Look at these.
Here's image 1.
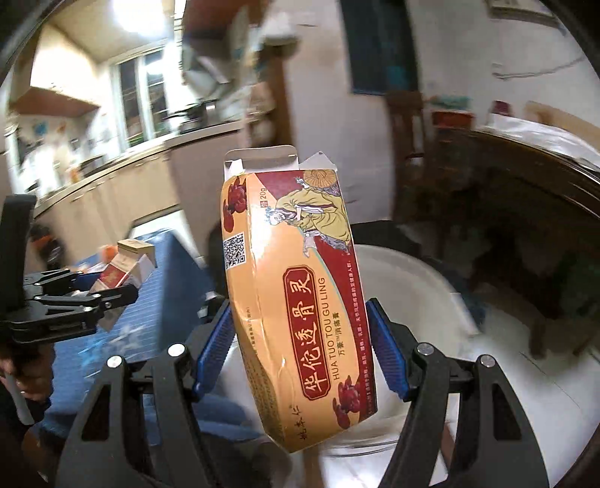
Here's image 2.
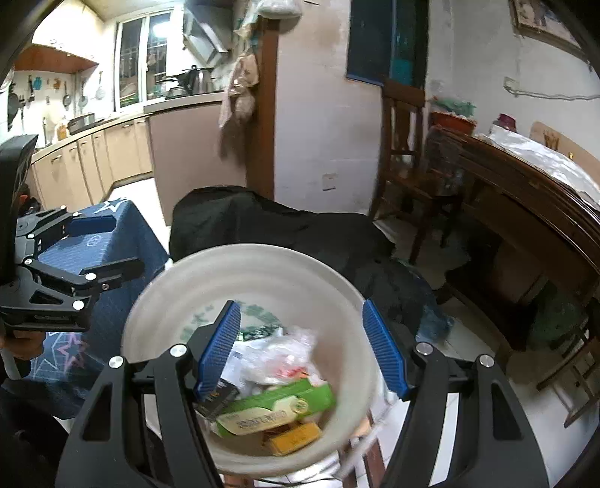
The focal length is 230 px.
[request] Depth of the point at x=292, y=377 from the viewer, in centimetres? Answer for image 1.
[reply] Estimated at 8.4cm.
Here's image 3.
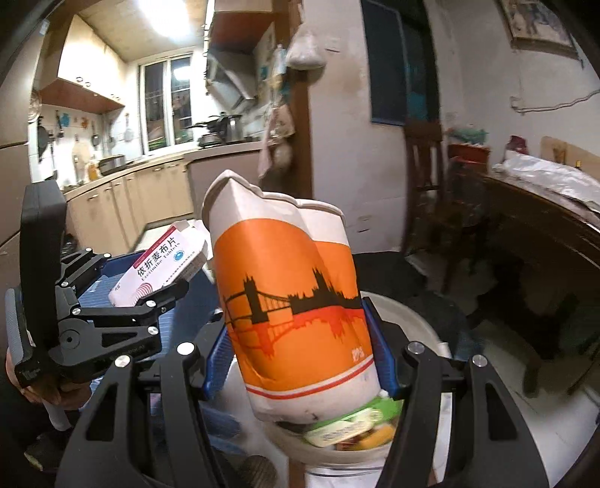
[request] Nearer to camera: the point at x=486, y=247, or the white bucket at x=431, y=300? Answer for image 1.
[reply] the white bucket at x=431, y=300
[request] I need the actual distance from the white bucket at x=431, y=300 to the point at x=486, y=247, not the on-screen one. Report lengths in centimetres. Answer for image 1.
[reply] Approximately 132.5cm.
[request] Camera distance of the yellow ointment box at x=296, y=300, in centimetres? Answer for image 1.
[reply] About 9.5cm from the camera.
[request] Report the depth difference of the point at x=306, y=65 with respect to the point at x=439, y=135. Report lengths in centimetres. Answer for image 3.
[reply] Estimated -44.6cm.
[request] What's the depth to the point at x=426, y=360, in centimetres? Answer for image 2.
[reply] Around 6.7cm.
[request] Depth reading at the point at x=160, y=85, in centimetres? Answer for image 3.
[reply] It's roughly 207.9cm from the lens.
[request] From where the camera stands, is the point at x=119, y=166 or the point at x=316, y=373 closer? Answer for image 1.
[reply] The point at x=316, y=373, it seems.
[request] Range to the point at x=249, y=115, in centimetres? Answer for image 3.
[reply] Roughly 178.2cm.
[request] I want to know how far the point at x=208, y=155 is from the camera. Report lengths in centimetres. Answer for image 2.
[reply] About 107.7cm.
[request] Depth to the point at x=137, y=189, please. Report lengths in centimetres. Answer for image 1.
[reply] It's about 210.0cm away.
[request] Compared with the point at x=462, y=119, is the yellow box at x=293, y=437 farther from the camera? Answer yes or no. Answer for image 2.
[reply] no
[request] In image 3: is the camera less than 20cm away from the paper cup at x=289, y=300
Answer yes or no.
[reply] yes
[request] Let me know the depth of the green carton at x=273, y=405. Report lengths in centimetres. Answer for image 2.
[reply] The camera is 23.7cm from the green carton at x=273, y=405.
